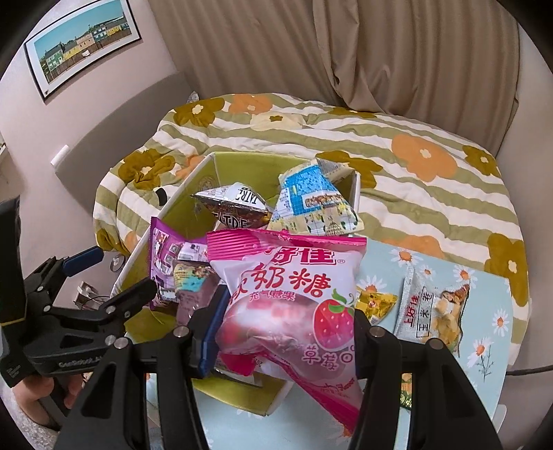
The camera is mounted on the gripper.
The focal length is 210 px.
Quick one: depth of the spot at 423,214? Answer: approximately 22.1 inches
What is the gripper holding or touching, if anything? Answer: The gripper is holding a pink and clear bag with a strawberry picture on it.
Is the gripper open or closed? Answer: Closed around an object
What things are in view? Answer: Snack packets, a green box, a table with a daisy pattern, a bed with patterned bedding, curtains, a framed picture, a second gripper and a person's hand
Tell me which of the pink candy bag @ 294,287 and the spot @ 436,305 is more distant from the lens. Answer: the spot @ 436,305
